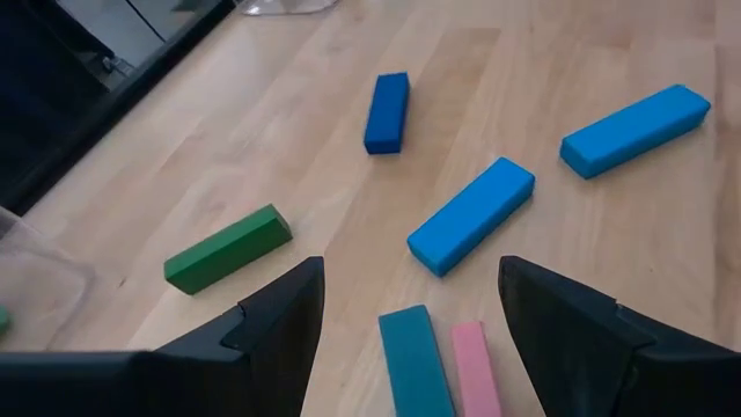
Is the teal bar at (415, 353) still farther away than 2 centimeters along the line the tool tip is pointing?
yep
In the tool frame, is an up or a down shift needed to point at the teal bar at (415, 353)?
down
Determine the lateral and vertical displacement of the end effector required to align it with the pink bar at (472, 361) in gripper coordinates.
right by 30 millimeters and down by 52 millimeters
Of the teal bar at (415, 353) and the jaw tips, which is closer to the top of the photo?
the jaw tips
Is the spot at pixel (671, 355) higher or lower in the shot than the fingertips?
lower
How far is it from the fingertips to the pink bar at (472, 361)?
65 millimeters
